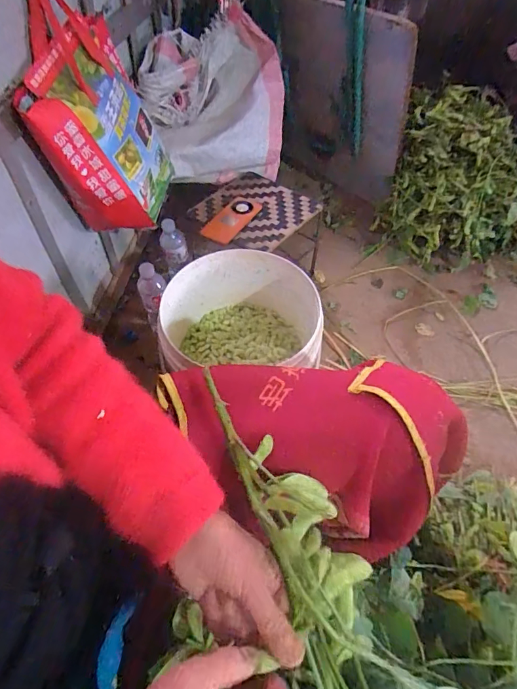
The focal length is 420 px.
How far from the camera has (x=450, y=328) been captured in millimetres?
1027

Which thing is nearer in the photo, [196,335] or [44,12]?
[44,12]

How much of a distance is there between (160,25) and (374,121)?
60.2 cm

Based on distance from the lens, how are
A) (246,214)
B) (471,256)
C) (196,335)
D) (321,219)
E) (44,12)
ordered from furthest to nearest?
(321,219) → (471,256) → (246,214) → (196,335) → (44,12)

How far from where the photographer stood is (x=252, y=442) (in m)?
0.398

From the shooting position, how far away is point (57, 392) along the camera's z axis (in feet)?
1.044

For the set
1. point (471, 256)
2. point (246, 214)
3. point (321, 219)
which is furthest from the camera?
point (321, 219)

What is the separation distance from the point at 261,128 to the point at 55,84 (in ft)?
1.520

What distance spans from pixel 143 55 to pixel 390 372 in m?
0.890

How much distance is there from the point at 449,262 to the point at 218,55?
0.806 metres

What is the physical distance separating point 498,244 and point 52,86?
1.111 meters

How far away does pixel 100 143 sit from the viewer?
65.1 centimetres

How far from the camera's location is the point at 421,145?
3.360 feet

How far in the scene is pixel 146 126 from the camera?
761mm

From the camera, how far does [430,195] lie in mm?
1066

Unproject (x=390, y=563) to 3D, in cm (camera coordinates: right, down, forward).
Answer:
(12.8, 21.2, 43.6)

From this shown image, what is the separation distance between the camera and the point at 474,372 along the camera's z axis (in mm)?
957

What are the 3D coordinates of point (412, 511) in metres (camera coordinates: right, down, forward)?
(0.139, 0.149, 0.400)

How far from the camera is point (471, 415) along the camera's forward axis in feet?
2.930

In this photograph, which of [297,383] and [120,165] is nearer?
[297,383]

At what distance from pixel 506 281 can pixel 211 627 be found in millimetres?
1105

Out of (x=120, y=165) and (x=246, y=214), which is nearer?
(x=120, y=165)

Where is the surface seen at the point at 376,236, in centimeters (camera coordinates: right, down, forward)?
(34.1, -31.8, 119.9)
